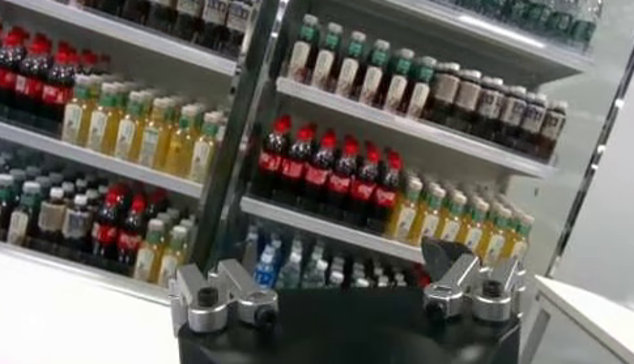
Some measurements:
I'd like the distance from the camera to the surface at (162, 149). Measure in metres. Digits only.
1.27
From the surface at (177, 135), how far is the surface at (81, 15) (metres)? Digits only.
0.39
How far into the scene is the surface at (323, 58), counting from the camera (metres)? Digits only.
1.23
